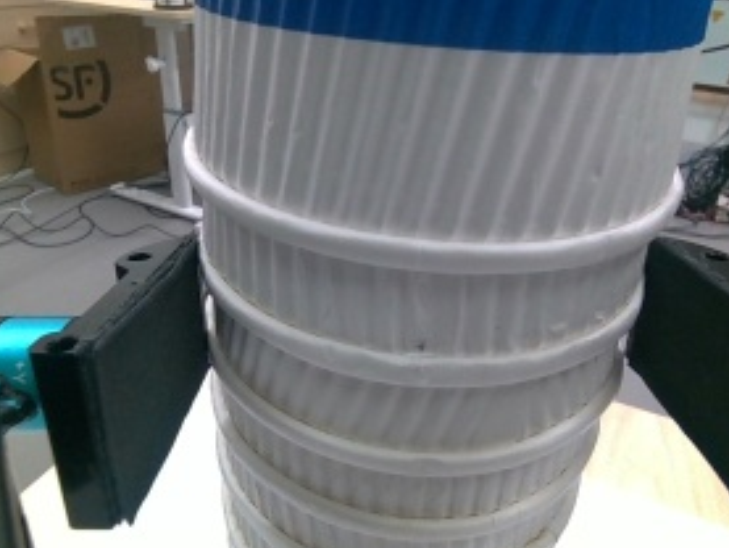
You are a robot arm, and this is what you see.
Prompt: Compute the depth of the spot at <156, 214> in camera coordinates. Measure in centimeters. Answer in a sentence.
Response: The estimated depth of the spot at <156, 214> from the camera is 212.6 cm.

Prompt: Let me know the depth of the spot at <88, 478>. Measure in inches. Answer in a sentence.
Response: Measured from the camera, the spot at <88, 478> is 2.7 in away.

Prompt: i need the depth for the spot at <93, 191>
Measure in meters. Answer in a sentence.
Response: The z-distance from the camera to the spot at <93, 191> is 2.278 m.

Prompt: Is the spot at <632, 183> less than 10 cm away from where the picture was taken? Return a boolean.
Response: true

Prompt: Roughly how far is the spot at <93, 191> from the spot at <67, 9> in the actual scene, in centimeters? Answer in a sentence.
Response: The Euclidean distance from the spot at <93, 191> to the spot at <67, 9> measures 66.6 cm.

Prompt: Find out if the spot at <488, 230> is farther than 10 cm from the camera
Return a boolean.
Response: false

